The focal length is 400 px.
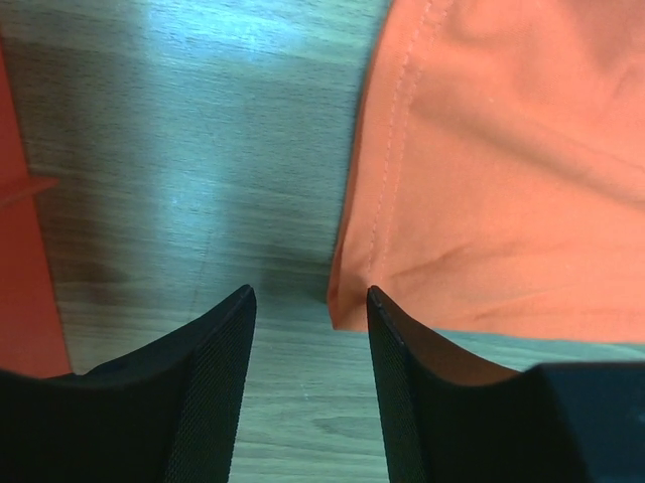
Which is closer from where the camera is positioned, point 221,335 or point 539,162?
point 221,335

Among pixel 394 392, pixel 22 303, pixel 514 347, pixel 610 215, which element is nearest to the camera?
pixel 394 392

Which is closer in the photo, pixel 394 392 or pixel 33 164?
pixel 394 392

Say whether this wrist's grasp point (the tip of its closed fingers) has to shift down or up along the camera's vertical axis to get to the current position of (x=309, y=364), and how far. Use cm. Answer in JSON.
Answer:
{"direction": "down", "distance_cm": 3.5}

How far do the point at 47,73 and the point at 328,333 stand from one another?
0.140 metres

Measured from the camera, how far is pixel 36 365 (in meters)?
0.146

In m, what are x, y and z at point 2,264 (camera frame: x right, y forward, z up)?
(-0.103, 0.124, -0.006)

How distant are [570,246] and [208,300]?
0.154 m

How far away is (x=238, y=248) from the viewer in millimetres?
155

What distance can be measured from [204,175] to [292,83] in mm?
46

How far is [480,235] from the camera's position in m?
0.161

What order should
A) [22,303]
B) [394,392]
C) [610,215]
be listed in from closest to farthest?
1. [394,392]
2. [22,303]
3. [610,215]

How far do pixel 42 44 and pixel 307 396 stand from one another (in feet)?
0.558

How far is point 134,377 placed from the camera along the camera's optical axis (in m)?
0.066

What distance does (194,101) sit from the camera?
13.4 centimetres

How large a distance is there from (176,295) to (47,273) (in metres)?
0.049

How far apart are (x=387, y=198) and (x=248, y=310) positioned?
2.59 inches

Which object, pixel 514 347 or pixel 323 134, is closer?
pixel 323 134

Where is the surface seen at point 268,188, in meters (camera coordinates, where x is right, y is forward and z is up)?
(-0.021, 0.147, 0.021)

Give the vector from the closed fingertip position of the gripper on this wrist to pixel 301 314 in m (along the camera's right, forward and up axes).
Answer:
(-0.004, 0.020, -0.010)

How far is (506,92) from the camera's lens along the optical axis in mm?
139

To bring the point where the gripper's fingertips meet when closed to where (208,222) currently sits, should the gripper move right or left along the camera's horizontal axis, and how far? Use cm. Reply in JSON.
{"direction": "left", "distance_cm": 3.8}

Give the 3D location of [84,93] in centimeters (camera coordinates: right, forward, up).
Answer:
(-8.1, 13.1, 5.1)

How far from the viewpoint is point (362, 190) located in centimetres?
14.8

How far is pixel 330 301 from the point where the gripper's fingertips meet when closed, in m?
0.018

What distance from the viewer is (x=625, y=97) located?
14.3 cm

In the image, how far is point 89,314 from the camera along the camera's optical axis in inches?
6.36
